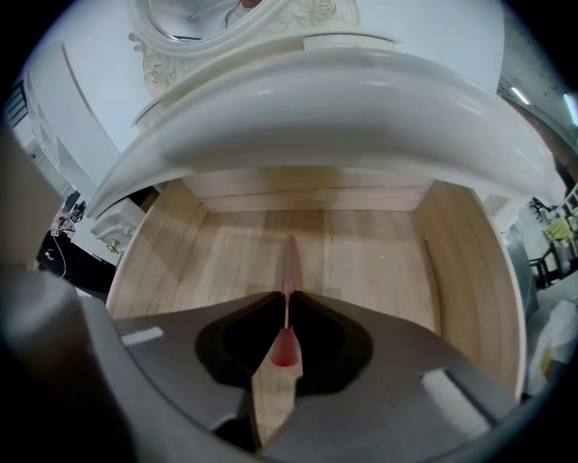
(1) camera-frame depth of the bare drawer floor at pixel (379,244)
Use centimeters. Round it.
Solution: 13 cm
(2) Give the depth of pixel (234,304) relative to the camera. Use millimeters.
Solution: 79 mm
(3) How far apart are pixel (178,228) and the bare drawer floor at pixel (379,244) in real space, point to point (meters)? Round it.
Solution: 0.25 m
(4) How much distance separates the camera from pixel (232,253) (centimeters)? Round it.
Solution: 16 cm
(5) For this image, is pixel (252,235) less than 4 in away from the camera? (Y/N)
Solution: N
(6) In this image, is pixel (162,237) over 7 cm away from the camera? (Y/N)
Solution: Y
